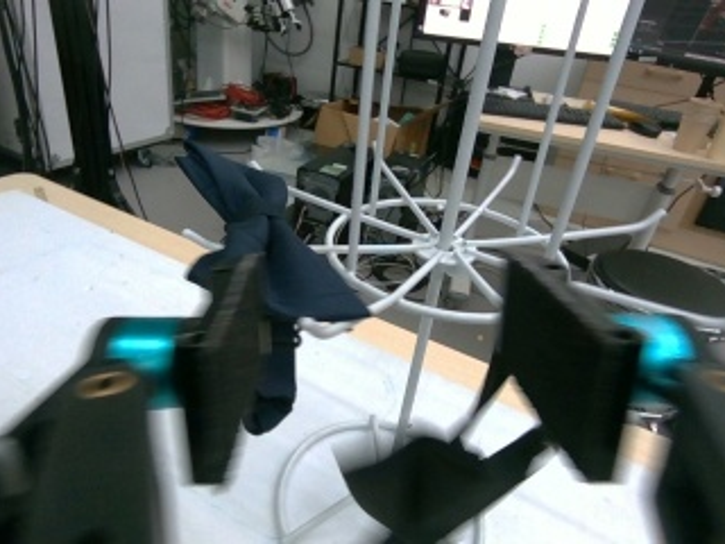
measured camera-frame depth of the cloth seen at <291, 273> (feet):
0.5
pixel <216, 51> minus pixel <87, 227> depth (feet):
7.3
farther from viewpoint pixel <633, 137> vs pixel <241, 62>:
pixel <241, 62>
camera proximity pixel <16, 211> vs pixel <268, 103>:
pixel <16, 211>
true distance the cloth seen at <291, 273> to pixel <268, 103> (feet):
10.0
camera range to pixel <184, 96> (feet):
9.2
